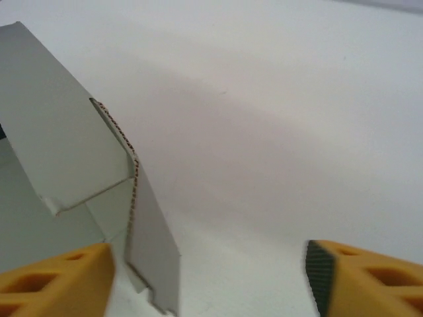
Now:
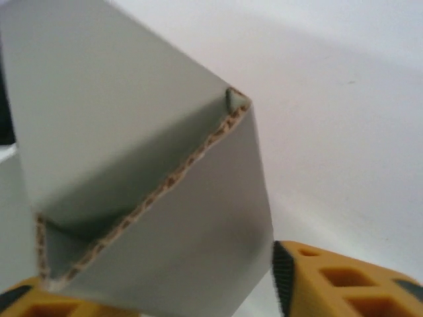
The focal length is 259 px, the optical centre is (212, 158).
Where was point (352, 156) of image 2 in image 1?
[228, 137]
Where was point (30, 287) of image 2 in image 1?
on the gripper
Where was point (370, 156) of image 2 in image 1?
[239, 136]
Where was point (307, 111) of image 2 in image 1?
[197, 111]
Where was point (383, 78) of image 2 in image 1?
[243, 87]
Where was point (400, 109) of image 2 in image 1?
[254, 106]
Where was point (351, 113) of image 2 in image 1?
[226, 110]
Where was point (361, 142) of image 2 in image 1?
[233, 128]
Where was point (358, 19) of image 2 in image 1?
[225, 51]
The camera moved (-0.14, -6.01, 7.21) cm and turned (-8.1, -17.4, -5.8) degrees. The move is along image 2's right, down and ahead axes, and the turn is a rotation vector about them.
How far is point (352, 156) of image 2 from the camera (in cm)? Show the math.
In image 1: (228, 137)
Lens distortion: small
Without the rotation = (228, 137) rotated by (8.1, 17.4, 5.8) degrees = (317, 103)
Disparity in y = 103 - 156 = -53 px
Pixels from centre = 103 - 158 = -55 px
Depth = (focal length · move down - pixels from centre · move ahead) / disparity = (259 · (-6.01) - (-55) · 7.21) / (-53) = (-1556.59 - (-396.55)) / (-53) = -1160.04 / (-53) = 21.9 cm
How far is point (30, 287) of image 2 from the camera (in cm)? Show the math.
In image 1: it moves with the camera, so can't triangulate
Depth ≈ 6.3 cm
